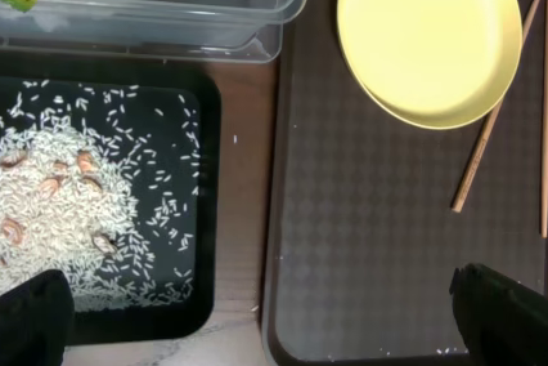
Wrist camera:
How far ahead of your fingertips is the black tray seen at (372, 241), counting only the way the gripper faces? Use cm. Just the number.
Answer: 21.6
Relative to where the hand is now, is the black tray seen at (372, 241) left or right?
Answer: right
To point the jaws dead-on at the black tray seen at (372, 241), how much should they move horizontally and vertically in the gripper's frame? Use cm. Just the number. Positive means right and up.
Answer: (9.8, -16.5)
